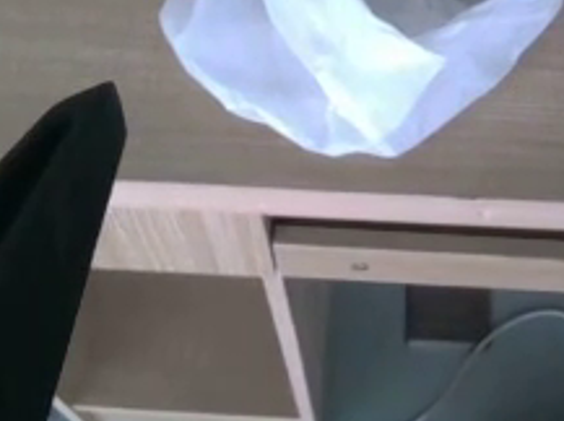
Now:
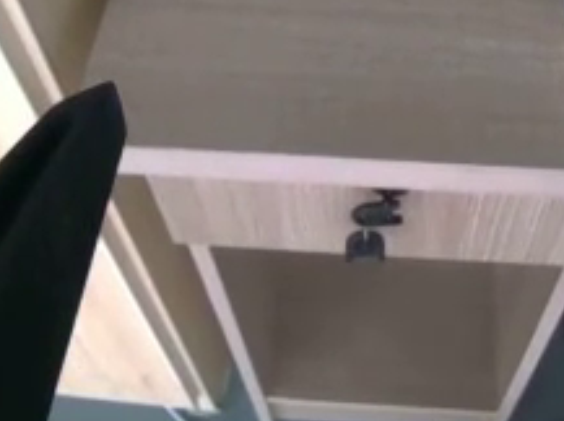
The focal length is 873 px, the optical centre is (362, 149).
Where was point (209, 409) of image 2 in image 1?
hidden
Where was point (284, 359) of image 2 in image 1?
[94, 369]
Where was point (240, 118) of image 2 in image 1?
out of view
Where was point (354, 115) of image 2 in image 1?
out of view
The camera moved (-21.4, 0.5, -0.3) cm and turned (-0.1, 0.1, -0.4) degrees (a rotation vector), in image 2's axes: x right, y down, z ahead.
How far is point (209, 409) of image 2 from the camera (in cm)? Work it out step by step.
Match in image 1: hidden, so can't triangulate
Depth by eye ≈ 104.2 cm
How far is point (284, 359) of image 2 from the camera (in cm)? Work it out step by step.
Match in image 1: (94, 369)
Lens distortion: small
Without the rotation = (94, 369) rotated by (0.1, -0.1, 0.4) degrees = (91, 366)
Shift in x = 91 - 284 = -193 px
Pixels from centre = 91 - 362 = -271 px
Depth = (focal length * move right - pixels from centre * move ahead) / shift = (873 * (-21.4) - (-271) * (-0.3)) / (-193) = (-18682.2 - 81.3) / (-193) = -18763.5 / (-193) = 97.2 cm
